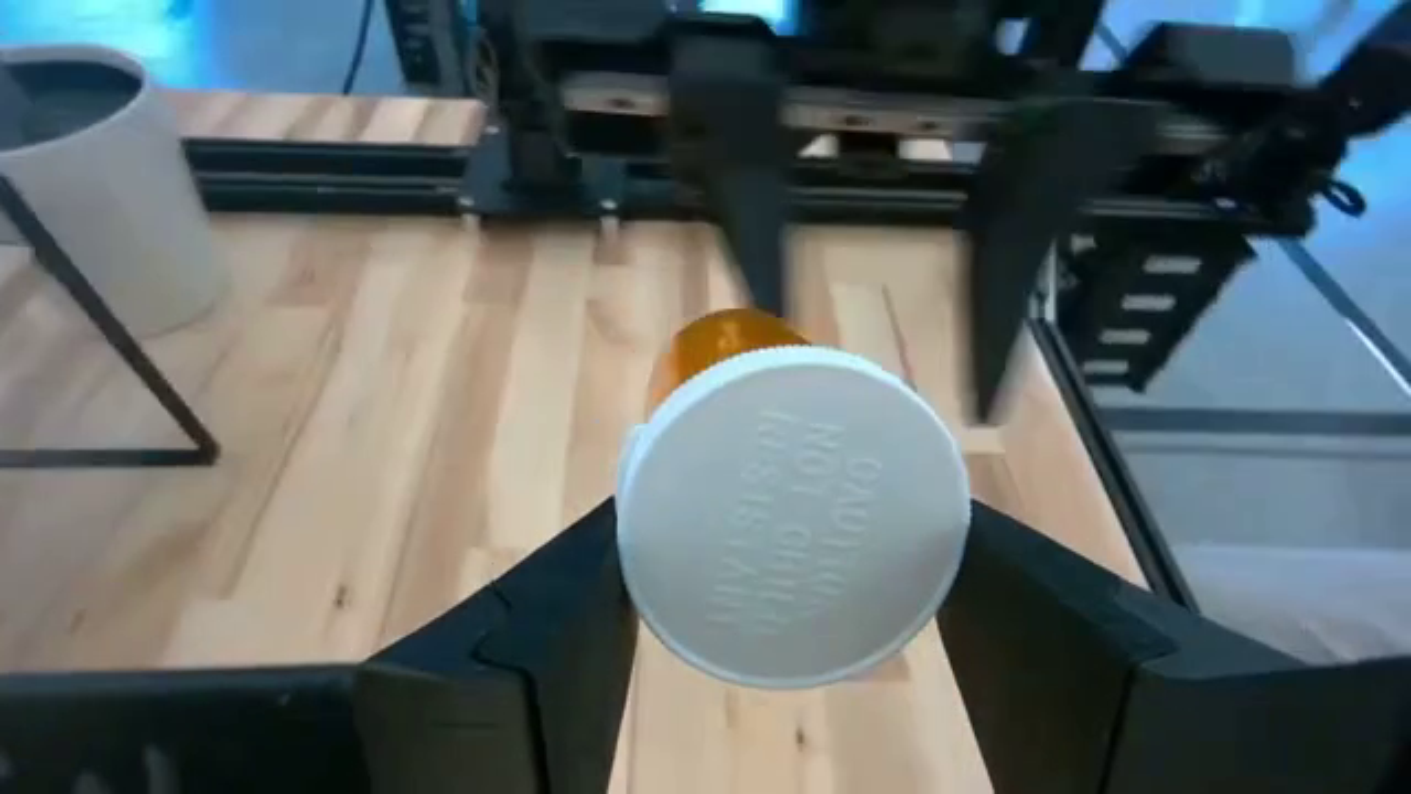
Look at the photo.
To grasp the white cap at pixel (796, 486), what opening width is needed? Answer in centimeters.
4.5 cm
